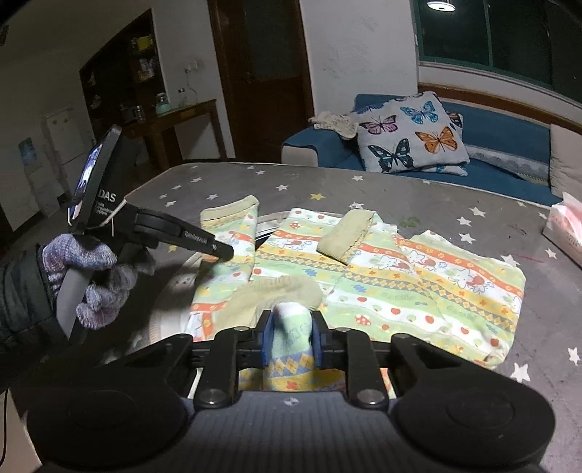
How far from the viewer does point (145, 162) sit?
11.631 ft

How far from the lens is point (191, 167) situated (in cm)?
69.8

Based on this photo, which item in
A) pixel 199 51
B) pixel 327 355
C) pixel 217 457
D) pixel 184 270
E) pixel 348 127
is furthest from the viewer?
pixel 199 51

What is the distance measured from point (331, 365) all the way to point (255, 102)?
2.464 m

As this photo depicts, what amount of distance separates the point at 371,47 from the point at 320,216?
5.622ft

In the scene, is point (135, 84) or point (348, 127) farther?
point (135, 84)

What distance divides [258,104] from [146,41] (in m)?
1.745

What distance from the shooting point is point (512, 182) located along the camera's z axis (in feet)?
3.606

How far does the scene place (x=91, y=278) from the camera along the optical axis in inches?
7.18

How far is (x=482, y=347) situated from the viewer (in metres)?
0.177

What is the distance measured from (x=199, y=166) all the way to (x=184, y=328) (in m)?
0.559

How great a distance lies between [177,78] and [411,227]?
2.815 meters

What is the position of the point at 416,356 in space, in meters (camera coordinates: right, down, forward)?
(0.039, 0.032, 0.072)

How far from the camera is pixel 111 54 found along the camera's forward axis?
7.882 ft

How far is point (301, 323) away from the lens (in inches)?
5.07

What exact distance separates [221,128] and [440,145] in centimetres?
193.4

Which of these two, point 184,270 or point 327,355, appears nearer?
point 327,355

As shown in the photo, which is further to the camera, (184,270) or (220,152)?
(220,152)

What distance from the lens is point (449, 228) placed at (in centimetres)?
33.3

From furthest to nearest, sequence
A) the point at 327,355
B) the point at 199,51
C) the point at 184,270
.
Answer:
the point at 199,51 → the point at 184,270 → the point at 327,355

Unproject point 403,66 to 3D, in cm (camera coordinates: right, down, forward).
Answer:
(74.3, -122.7, 136.5)

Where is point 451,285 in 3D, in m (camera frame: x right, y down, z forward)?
(0.168, 0.034, 0.246)

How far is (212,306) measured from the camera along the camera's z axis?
25.1 centimetres
